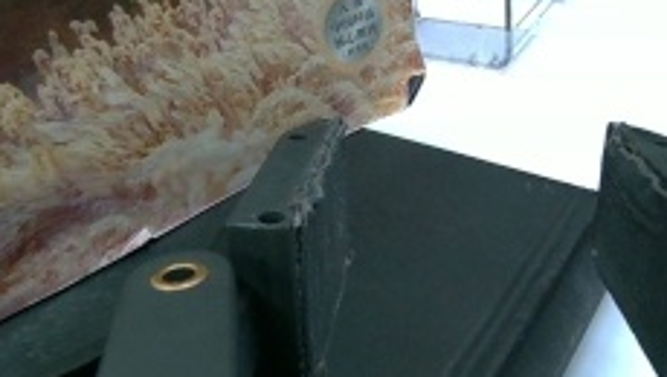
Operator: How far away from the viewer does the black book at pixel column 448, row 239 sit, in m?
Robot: ~0.173 m
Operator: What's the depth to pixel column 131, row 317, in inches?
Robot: ~2.8 in
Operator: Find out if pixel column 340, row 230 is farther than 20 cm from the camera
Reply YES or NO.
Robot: NO
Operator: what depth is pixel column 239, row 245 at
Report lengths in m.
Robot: ~0.079 m
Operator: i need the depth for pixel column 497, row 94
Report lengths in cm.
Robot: ~30.0 cm
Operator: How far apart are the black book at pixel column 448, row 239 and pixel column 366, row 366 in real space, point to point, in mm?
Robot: ~45 mm
